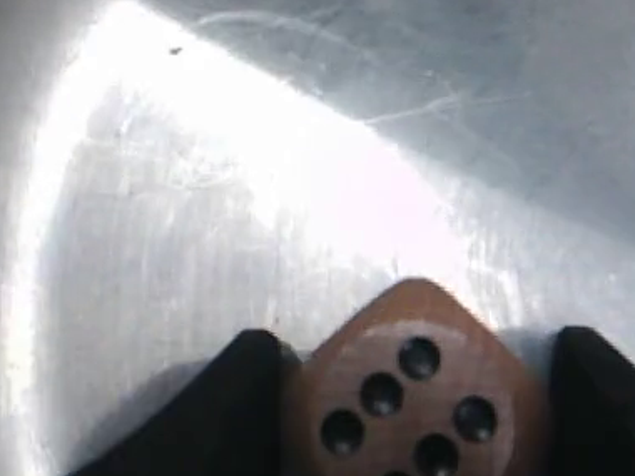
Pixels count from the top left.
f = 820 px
(1) depth from camera for the point at (91, 35)
Roughly is fine. Reply in plain English.
Solution: 12 centimeters or so.
(2) Q: distance between the point at (157, 152) and the point at (542, 37)? Roughly is fine. Reply in plain English.
Solution: They're about 6 centimeters apart.
(3) how far away is the point at (345, 122) from the camera in this shot
Roughly is fine. Reply in plain English.
Solution: 12 centimeters, roughly.
(4) Checking: how far is the point at (259, 134) from my camera right now? Roughly is fine. Reply in plain English.
Solution: That's 12 centimeters.
